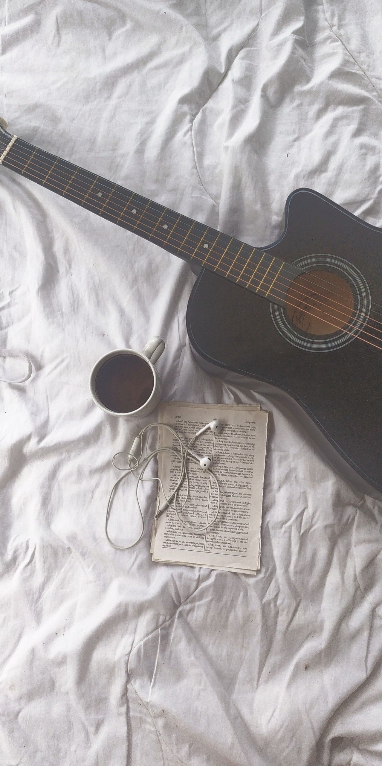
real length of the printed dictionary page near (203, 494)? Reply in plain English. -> I'd put the printed dictionary page near (203, 494) at 0.243 metres.
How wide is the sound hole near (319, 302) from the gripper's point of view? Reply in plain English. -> I'd estimate 0.092 metres.
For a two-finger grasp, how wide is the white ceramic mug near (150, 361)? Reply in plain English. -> About 0.100 metres across.
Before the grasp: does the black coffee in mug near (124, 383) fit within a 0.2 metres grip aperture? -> Yes.
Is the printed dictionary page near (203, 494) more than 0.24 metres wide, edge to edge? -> No.
